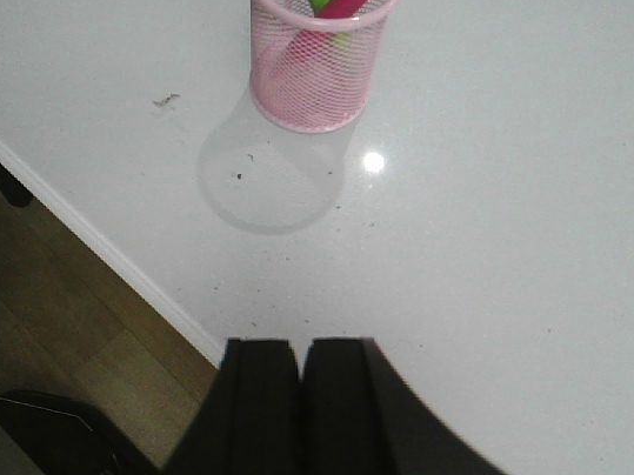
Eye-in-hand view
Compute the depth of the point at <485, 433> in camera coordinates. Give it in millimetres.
310
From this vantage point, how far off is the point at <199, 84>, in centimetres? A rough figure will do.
39
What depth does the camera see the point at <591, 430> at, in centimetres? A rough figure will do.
32
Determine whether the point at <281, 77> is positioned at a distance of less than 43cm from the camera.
Yes.
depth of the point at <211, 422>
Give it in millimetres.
85
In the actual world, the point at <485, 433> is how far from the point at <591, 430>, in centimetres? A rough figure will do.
6
